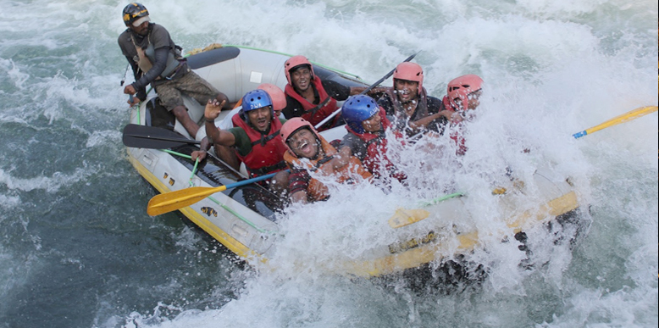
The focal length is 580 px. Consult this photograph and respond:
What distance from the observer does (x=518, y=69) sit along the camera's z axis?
8.09m

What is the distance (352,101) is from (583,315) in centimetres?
244

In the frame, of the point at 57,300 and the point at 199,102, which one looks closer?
the point at 57,300

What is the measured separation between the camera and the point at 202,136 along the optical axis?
5.59 meters

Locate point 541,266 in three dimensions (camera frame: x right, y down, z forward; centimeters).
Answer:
(164, 79, 446)

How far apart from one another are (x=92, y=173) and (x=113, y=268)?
158 centimetres

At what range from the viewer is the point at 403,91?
194 inches

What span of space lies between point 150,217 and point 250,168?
1.46 meters

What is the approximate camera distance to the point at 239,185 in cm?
481

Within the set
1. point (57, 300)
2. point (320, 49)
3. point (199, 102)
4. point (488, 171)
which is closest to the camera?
point (488, 171)

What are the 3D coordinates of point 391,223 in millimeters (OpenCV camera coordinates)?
(410, 391, 3805)

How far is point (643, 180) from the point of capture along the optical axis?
19.3 feet

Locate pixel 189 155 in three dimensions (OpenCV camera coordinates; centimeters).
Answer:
(-128, -8, 528)

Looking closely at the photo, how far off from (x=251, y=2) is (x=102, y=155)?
4424 millimetres

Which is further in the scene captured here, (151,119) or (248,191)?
(151,119)

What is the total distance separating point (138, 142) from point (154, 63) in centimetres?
88

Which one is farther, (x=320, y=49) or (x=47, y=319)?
(x=320, y=49)

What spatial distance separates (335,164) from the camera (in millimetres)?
4250

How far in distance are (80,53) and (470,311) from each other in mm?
7313

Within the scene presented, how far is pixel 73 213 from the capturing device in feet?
19.5

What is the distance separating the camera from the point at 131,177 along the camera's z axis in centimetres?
638

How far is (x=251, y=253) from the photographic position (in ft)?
14.9

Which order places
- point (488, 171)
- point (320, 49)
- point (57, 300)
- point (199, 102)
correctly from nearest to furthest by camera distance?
point (488, 171)
point (57, 300)
point (199, 102)
point (320, 49)
